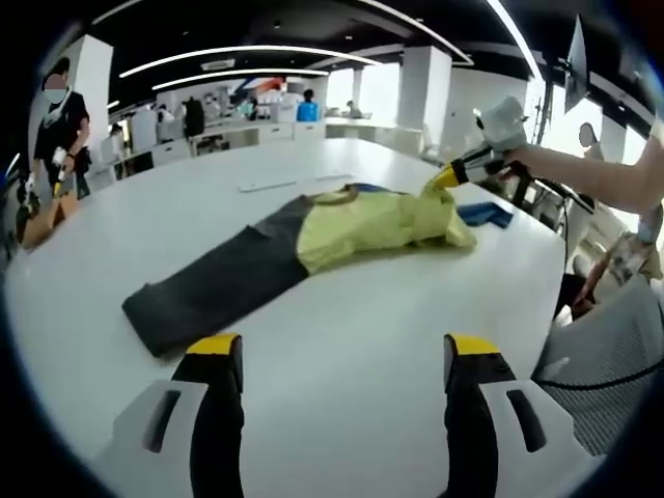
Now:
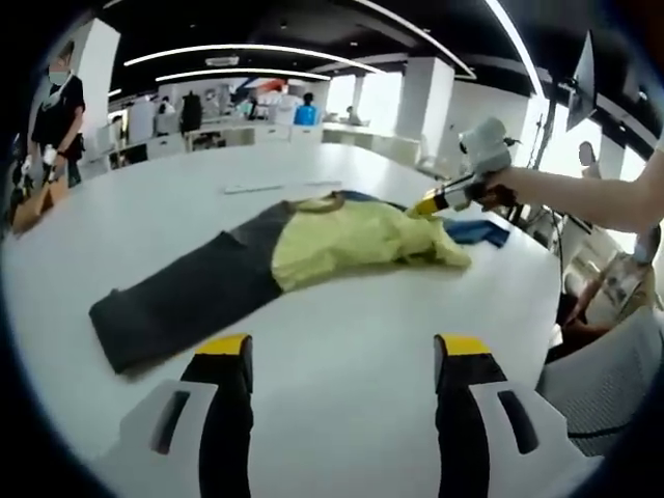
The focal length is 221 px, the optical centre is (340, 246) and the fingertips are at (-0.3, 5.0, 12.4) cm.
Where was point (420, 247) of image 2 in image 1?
[431, 232]
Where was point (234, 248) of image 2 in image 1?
[260, 240]
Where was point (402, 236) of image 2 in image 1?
[414, 222]
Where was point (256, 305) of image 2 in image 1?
[284, 287]
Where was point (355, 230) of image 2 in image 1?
[371, 219]
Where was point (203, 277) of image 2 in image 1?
[234, 267]
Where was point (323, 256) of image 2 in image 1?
[343, 243]
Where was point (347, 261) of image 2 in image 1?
[364, 247]
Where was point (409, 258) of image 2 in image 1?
[421, 243]
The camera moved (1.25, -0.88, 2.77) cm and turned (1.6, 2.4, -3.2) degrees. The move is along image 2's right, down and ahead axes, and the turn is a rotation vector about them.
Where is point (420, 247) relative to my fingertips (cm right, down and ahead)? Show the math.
Match in image 1: (431, 232)
Lens distortion: small
With the camera's turn undone = (431, 232) rotated by (-1.6, -2.4, 3.2) degrees = (421, 243)
Shift in y = 243 - 247 = -4 px, too small to triangulate
Depth ≈ 28.8 cm
Right of the camera ≈ 10.9 cm
Down from the camera ≈ 0.2 cm
Offset = (right, down, depth) - fingertips = (10.9, 0.2, 28.8) - (-0.3, 5.0, 12.4) = (11.2, -4.8, 16.4) cm
Between the fingers? no
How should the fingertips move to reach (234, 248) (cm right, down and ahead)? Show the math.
Match in image 1: (260, 240)
Lens distortion: too large to triangulate
Depth ≈ 26.7 cm
Right of the camera ≈ -13.9 cm
Down from the camera ≈ 0.3 cm
Offset = (right, down, depth) - fingertips = (-13.9, 0.3, 26.7) - (-0.3, 5.0, 12.4) = (-13.6, -4.7, 14.3) cm
Between the fingers? no
